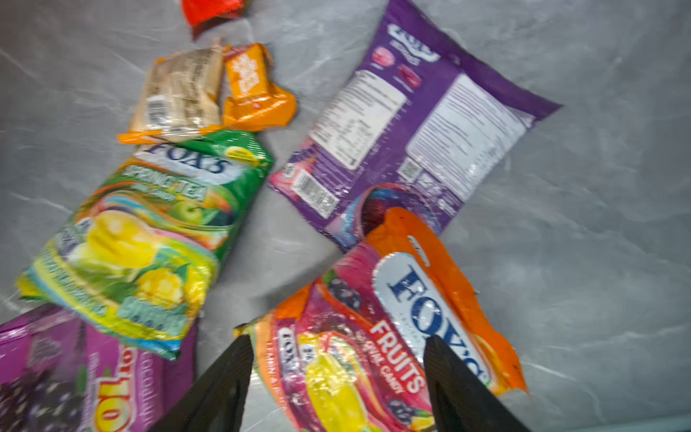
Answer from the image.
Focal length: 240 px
What is the two-direction offset between the gripper axis and the bag at (425, 117) (inches)?
Answer: 2.4 inches to the right and 2.6 inches up
nearest to the jaws — the large green packet at (128, 266) or the small orange packet at (260, 105)?
Answer: the large green packet
